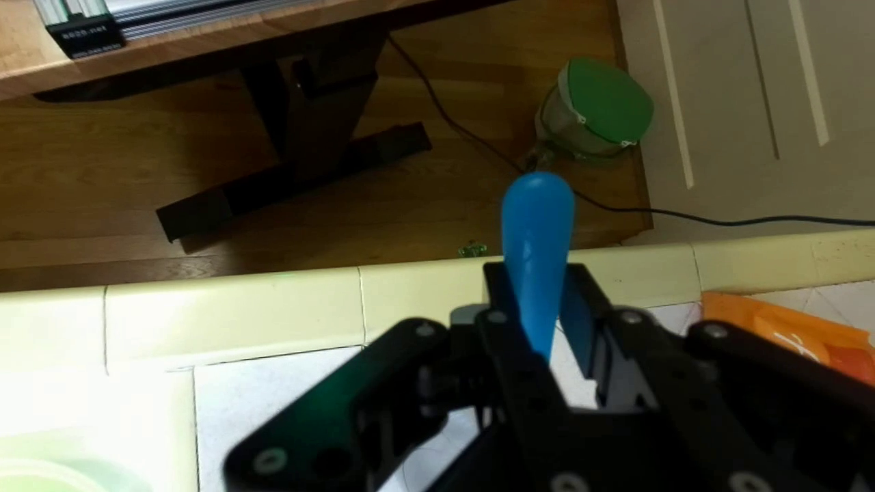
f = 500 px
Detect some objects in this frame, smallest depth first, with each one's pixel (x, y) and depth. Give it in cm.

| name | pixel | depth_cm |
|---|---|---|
| orange plastic bag | [847, 350] | 45.6 |
| wooden standing desk | [308, 71] | 62.5 |
| green lidded bucket | [594, 111] | 125.9 |

